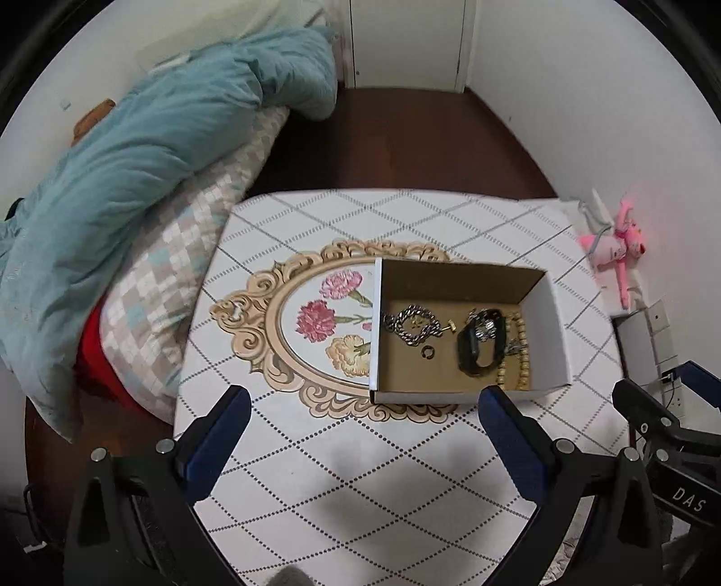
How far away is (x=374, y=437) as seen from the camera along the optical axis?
0.239m

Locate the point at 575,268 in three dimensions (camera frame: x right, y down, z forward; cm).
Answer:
(31.4, -5.6, 32.0)

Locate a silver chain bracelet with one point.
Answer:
[412,326]

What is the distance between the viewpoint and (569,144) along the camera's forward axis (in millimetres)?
736

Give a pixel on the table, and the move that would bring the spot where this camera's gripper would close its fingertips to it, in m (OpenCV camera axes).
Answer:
[360, 474], offset (-0.002, 0.121, 0.092)

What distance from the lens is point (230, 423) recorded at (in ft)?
0.289

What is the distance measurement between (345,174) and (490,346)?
103.3cm

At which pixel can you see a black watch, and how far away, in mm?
(477, 349), 241 mm

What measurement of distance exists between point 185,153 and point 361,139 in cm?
112.7

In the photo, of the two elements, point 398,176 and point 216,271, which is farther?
point 398,176

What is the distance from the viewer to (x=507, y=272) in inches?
9.66

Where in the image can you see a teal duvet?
(134, 158)

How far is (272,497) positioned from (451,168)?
1.302 meters

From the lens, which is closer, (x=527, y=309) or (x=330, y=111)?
(x=527, y=309)

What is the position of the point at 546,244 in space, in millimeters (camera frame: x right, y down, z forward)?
(273, -92, 339)

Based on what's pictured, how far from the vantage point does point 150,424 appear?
1.193ft

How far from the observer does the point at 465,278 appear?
261 millimetres

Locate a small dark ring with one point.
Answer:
[427,353]

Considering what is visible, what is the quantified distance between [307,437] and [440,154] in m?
1.328

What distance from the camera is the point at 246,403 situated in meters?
0.102

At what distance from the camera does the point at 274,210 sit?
375 mm

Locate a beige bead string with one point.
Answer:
(523, 361)

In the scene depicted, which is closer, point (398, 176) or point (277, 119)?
point (277, 119)
